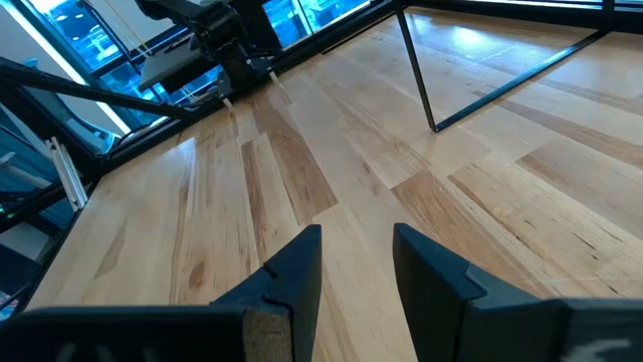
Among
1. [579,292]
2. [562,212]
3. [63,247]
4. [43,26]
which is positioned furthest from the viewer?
[43,26]

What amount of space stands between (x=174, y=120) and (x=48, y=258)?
13.11 inches

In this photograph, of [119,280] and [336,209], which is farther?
[119,280]

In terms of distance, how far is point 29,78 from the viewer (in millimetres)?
558

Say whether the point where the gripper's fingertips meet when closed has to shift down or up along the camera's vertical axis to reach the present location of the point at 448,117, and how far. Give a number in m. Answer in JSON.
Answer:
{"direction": "up", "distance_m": 0.084}

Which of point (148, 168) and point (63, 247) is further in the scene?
point (148, 168)

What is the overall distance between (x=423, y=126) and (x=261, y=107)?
1.098 ft

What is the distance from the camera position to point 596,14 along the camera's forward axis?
0.331 m

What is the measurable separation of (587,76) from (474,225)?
0.624 ft

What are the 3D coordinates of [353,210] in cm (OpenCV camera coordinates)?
(2.3, 2.6, 29.0)

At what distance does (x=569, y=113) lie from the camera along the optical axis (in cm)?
26.8

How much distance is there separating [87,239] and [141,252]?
0.158 m

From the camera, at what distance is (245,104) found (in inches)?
24.75

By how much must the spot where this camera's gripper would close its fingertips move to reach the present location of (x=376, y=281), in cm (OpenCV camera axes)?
(2.3, 5.1, 11.9)

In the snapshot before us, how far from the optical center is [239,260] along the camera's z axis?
303 millimetres

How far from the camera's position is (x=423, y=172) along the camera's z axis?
0.944 ft

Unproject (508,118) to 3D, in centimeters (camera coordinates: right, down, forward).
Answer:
(16.4, -5.7, 29.3)

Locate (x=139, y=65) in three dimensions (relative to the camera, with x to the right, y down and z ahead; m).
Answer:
(-1.800, -1.104, 3.092)

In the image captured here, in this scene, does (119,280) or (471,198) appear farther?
(119,280)

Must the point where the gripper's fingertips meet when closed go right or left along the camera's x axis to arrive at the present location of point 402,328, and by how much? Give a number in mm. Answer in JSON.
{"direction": "right", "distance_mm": 35}

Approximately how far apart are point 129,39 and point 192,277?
333.1 cm

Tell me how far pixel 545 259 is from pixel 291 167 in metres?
0.267

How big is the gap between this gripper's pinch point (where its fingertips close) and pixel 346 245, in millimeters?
158

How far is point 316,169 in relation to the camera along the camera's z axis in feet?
1.188

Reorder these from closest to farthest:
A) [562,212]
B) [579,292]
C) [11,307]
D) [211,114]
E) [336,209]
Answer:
1. [579,292]
2. [562,212]
3. [336,209]
4. [11,307]
5. [211,114]

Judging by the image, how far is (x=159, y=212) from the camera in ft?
1.460

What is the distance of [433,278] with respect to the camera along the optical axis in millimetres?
74
